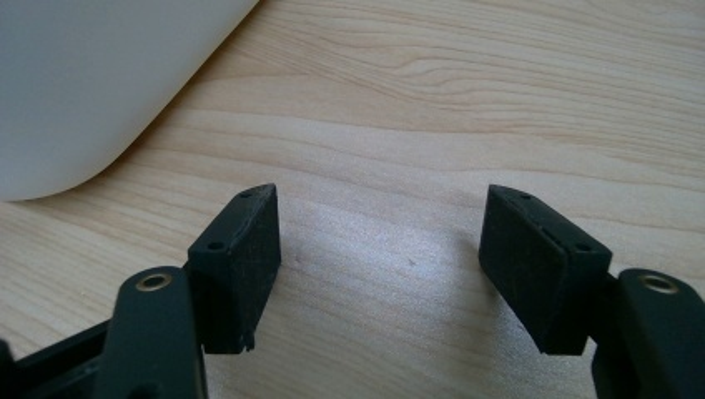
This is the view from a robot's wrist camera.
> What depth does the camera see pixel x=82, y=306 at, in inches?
3.9 in.
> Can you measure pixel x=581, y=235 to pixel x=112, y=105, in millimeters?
123 mm.
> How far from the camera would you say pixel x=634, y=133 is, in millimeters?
129 mm.
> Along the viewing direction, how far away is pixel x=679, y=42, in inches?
6.0 in.
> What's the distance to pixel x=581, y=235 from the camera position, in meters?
0.068 m.
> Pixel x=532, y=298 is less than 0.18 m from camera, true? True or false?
True.
